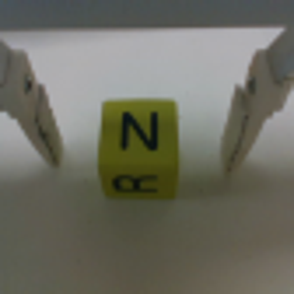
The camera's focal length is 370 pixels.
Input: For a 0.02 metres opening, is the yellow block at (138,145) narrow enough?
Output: No.
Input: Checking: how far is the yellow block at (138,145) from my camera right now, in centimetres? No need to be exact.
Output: 15 centimetres, roughly.
